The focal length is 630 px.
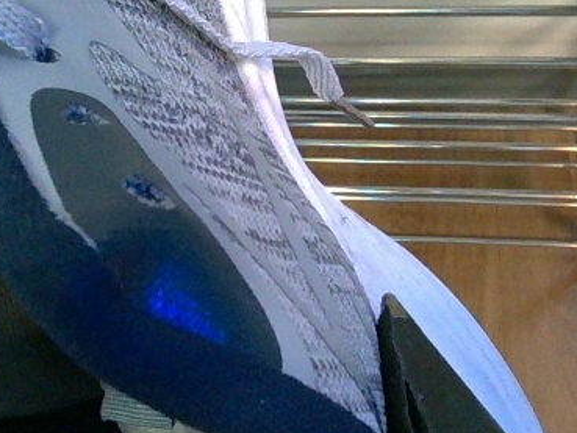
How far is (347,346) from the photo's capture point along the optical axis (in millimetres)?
80

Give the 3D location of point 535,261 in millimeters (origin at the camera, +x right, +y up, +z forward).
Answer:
(301, -55, 757)

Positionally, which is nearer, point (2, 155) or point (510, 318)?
point (2, 155)

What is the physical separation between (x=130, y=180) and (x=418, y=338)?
4.2 cm

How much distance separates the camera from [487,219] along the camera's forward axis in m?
0.78

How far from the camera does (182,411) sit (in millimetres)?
63

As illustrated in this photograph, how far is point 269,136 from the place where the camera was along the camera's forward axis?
0.11 m

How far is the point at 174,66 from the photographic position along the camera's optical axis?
8.9cm

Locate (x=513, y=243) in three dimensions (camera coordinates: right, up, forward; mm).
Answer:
(273, -32, 754)

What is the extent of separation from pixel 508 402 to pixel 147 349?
85 mm

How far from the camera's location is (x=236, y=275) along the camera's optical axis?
0.07 m

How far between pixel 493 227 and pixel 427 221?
81mm

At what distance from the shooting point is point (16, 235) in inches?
2.45

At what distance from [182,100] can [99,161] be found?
21 millimetres

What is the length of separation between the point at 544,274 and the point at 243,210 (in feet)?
2.44

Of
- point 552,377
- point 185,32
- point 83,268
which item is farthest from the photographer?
point 552,377

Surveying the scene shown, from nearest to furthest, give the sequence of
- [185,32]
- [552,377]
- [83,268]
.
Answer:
[83,268] → [185,32] → [552,377]

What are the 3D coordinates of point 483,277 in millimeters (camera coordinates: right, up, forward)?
(237, -73, 757)

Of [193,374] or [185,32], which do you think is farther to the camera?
[185,32]

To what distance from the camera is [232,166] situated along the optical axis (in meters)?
0.09

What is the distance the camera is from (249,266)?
0.244 feet
